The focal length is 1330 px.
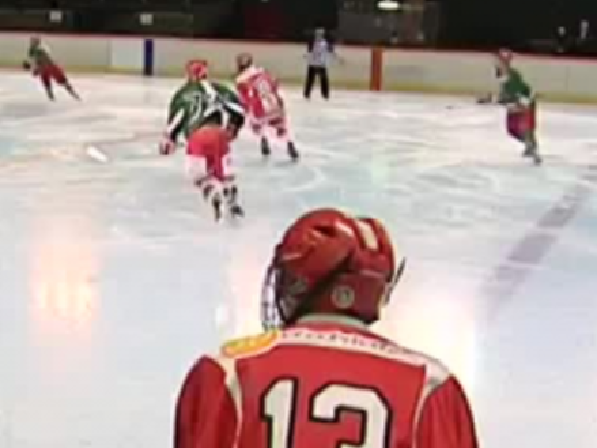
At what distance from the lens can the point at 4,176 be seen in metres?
9.43

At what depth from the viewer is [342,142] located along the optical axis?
12.4m

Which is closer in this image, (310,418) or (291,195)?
(310,418)

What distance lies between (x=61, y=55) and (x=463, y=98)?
23.9ft

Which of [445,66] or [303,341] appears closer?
[303,341]

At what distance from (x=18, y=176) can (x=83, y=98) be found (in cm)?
691

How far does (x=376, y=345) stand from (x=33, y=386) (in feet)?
9.89

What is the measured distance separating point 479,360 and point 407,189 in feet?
14.6

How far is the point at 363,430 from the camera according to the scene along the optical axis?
1549mm

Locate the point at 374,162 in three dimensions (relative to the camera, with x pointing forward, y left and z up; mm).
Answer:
(10971, -606, 496)

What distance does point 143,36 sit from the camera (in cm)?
2315

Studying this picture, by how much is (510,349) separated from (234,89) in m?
5.08

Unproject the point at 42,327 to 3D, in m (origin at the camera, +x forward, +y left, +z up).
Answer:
(5.22, 1.01, -0.41)

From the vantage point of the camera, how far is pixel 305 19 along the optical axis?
24.2 metres

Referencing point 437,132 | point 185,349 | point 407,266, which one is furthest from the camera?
point 437,132

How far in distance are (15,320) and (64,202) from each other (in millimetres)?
3173

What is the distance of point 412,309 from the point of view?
5.94 metres

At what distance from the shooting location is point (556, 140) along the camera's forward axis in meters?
13.2

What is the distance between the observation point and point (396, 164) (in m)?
10.9

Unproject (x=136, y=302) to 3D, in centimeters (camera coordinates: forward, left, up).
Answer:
(574, 70, -34)

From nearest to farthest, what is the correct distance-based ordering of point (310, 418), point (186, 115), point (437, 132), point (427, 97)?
point (310, 418) → point (186, 115) → point (437, 132) → point (427, 97)

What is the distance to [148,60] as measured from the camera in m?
21.0

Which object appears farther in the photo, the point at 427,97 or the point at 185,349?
the point at 427,97
